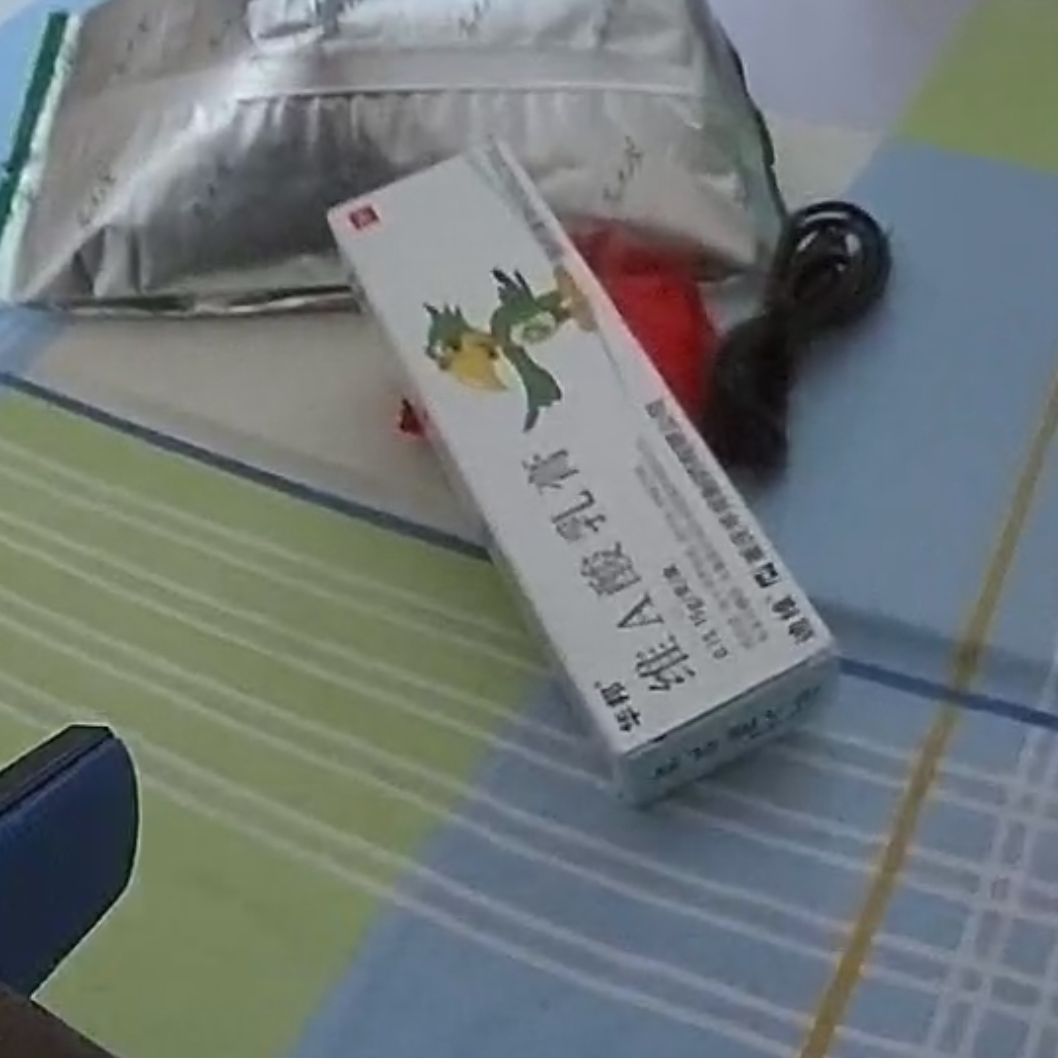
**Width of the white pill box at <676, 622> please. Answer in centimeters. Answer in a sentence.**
To fit around the white pill box at <676, 622>, the fingers should spread 3.8 cm.

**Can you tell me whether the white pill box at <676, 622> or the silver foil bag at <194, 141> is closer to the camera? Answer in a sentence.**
Comparing the white pill box at <676, 622> and the silver foil bag at <194, 141>, the smaller distance from the camera belongs to the white pill box.

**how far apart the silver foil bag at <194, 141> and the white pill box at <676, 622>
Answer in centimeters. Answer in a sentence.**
Between the silver foil bag at <194, 141> and the white pill box at <676, 622>, the distance is 17.1 cm.

